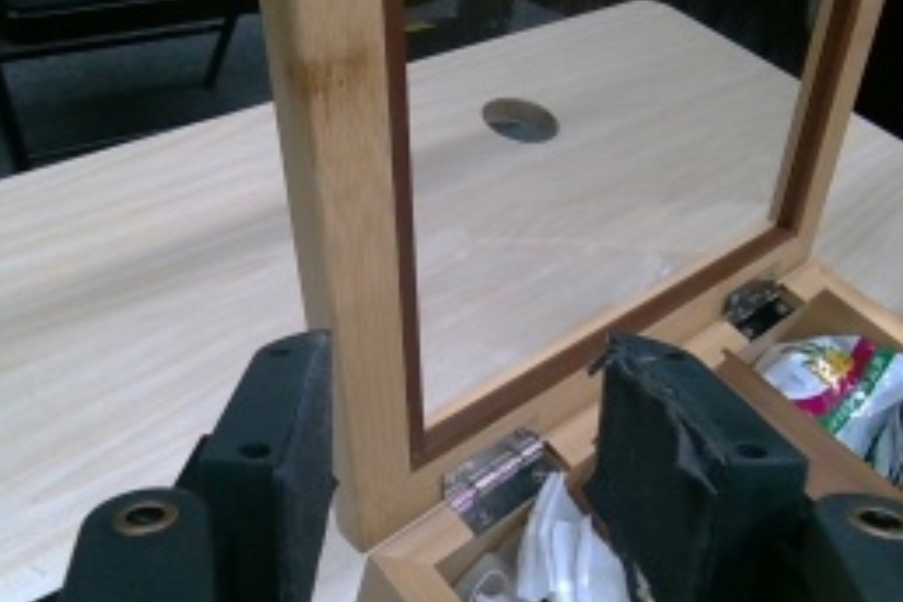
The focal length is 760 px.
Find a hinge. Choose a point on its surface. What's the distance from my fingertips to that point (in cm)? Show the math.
Where the fingertips would meet: at (470, 407), depth ≈ 11.4 cm
Hinge: at (491, 484), depth ≈ 21.5 cm
Forward = object depth - fingertip depth = 21.5 - 11.4 = 10.1 cm
Right of the fingertips ≈ 1.5 cm
Down from the fingertips ≈ 2.9 cm
Distance = sqrt(forward^2 + right^2 + down^2) = sqrt(10.1^2 + 1.5^2 + 2.9^2) = 10.6 cm
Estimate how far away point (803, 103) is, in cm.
26.1
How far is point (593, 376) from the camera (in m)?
0.24
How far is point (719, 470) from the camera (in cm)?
7.7
